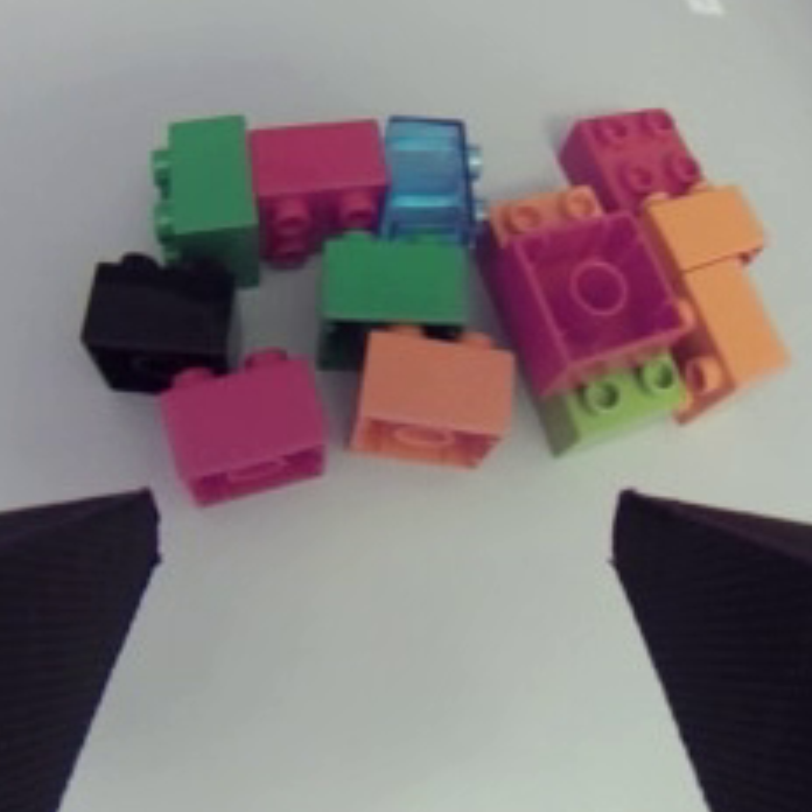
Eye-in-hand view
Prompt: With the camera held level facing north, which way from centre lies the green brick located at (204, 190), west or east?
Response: West

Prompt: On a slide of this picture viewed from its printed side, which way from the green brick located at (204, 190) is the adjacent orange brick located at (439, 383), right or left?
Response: Right

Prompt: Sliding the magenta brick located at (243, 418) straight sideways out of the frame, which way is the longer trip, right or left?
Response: Right

